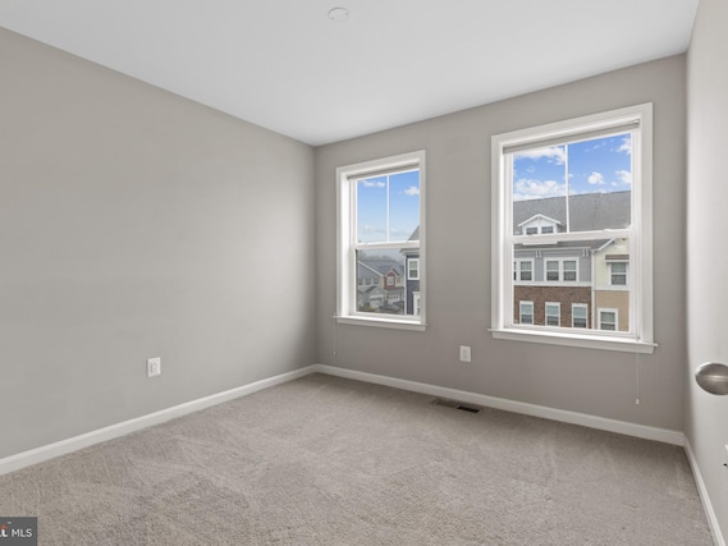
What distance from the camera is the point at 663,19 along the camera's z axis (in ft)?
7.29

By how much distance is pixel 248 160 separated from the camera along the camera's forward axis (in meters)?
3.62

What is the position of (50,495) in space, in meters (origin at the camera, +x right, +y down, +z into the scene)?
(-1.54, 1.10, 2.00)

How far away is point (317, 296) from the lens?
4.36m

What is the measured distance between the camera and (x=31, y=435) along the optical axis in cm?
232

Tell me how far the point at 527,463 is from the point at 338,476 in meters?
1.08

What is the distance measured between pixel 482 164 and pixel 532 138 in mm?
396

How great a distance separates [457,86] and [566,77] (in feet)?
2.40

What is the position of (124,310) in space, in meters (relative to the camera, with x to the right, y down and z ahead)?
(-1.62, 0.25, 2.75)

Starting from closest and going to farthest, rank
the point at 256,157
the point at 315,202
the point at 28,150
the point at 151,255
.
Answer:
the point at 28,150 → the point at 151,255 → the point at 256,157 → the point at 315,202

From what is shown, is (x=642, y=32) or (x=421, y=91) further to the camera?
(x=421, y=91)

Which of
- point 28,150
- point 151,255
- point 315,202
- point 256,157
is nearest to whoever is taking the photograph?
point 28,150

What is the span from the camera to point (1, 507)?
1.91 meters

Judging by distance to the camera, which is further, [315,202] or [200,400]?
[315,202]

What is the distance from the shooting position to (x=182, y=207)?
3.09m

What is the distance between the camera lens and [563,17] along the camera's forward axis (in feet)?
7.20

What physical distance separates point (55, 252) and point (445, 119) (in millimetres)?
2978

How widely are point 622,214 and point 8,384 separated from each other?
12.8ft

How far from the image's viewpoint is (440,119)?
3510mm

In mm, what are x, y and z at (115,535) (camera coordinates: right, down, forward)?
(-1047, 1106, 1716)

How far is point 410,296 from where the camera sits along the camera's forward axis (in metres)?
3.86

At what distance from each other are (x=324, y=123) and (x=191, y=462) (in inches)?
112
